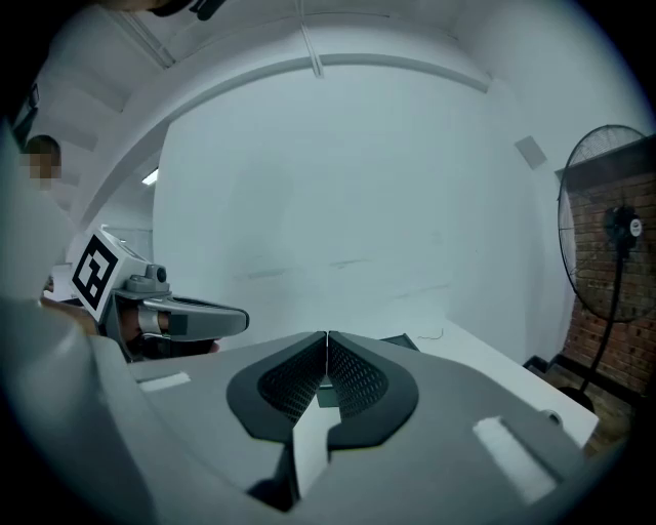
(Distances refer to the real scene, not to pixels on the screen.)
Between point (268, 215) and point (356, 136), the distance is 465 mm.
In camera coordinates, point (244, 198) has a depth of 544 mm.
The z-distance from the camera to point (284, 297) is 551 mm.
Measured in 3D, the distance from point (244, 198) to point (284, 297) is 419 mm.
Relative to the camera, point (405, 269) sits at a depth of 523 mm.
Point (277, 169) is at a depth of 533 mm.
The estimated depth of point (356, 136) from the camera is 513 mm.
